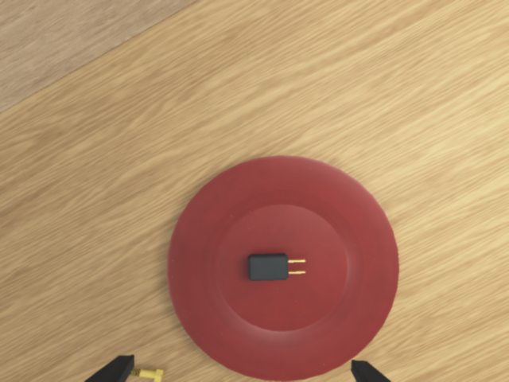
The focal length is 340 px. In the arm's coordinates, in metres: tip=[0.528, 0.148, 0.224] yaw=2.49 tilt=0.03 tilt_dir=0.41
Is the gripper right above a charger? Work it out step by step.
Charger: pixel (270, 267)
Going straight down, the gripper lands at: (251, 220)
Offset right in the picture ~ 0.023 m
Offset up in the picture ~ -0.047 m
Picture right, in the arm's axes = (cos(yaw), sin(yaw)) = (cos(2.49), sin(2.49)) = (-0.795, 0.606)
Picture up, in the arm's axes = (-sin(yaw), cos(yaw)) = (-0.606, -0.795)
Move = offset right * picture right + offset up * picture up = 0.023 * (-0.795, 0.606) + (-0.047) * (-0.606, -0.795) = (0.010, 0.051) m
Goal = tip + move = (0.528, 0.148) + (0.010, 0.051) = (0.538, 0.199) m
Length of the move = sqrt(0.010**2 + 0.051**2) = 0.052 m
Lined up (within 0.02 m)? 0.052 >= 0.02, so no
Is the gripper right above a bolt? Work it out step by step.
Bolt: pixel (149, 374)
Going straight down, the gripper lands at: (251, 220)
Offset right in the picture ~ -0.110 m
Offset up in the picture ~ -0.181 m
Picture right, in the arm's axes = (cos(yaw), sin(yaw)) = (cos(2.49), sin(2.49)) = (-0.795, 0.606)
Picture up, in the arm's axes = (-sin(yaw), cos(yaw)) = (-0.606, -0.795)
Move = offset right * picture right + offset up * picture up = -0.110 * (-0.795, 0.606) + (-0.181) * (-0.606, -0.795) = (0.197, 0.077) m
Goal = tip + move = (0.528, 0.148) + (0.197, 0.077) = (0.725, 0.225) m
Length of the move = sqrt(0.197**2 + 0.077**2) = 0.212 m
Lined up (within 0.02 m)? 0.212 >= 0.02, so no
